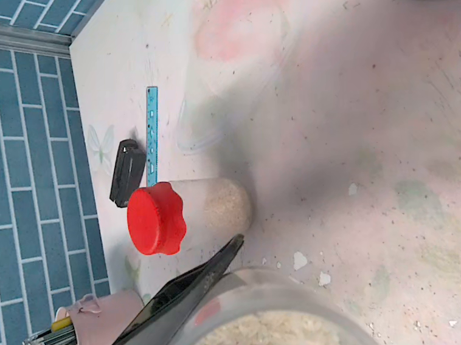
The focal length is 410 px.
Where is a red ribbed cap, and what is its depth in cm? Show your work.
Pixel: (157, 223)
Edges: (150, 186), (162, 252)
Size in pixels = √((162 - 150)² + (252 - 186)²) = 67 px
Actual size ≈ 6.4 cm
Distance = focal length · actual size / size in pixels = 410 · 6.4 / 67 = 39.2 cm
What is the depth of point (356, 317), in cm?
40.3
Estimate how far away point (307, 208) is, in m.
0.435
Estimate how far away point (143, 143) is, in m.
0.661
